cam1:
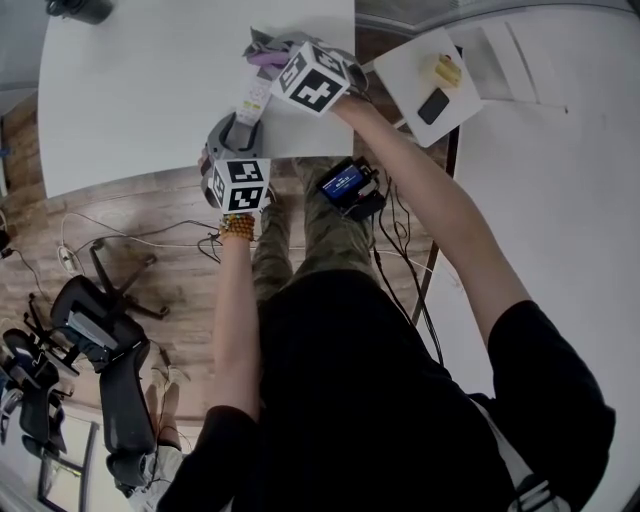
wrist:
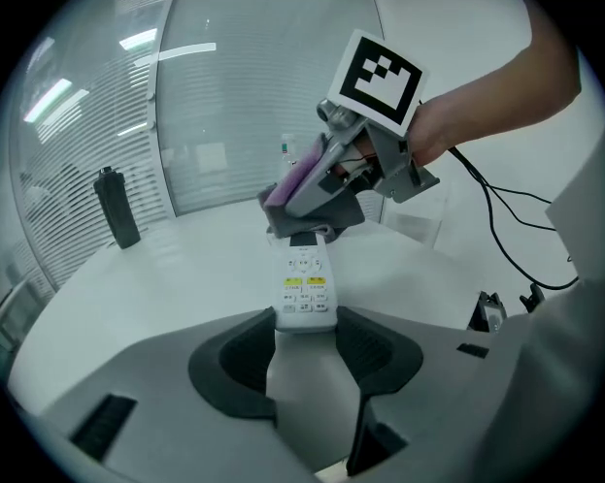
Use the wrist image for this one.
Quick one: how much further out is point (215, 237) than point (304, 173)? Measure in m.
0.103 metres
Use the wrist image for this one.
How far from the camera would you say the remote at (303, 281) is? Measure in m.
0.094 metres
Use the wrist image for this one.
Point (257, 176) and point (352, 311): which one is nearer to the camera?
point (352, 311)
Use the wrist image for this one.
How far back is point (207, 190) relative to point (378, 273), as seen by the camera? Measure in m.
0.286 metres
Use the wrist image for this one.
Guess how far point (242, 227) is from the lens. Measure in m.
0.287 metres
